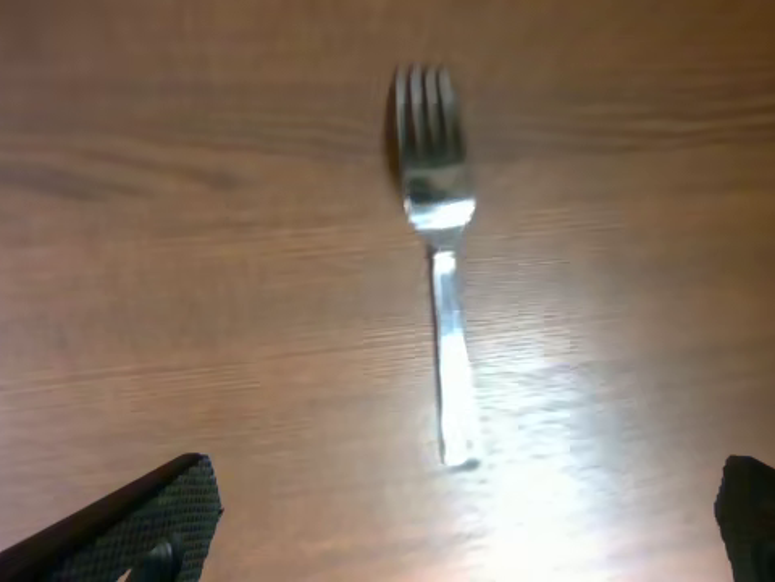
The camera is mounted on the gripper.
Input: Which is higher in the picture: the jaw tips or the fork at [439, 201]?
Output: the fork at [439, 201]
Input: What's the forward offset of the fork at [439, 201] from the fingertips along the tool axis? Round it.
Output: 13 cm
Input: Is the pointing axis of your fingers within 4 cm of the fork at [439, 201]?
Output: yes
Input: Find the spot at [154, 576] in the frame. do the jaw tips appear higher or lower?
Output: higher
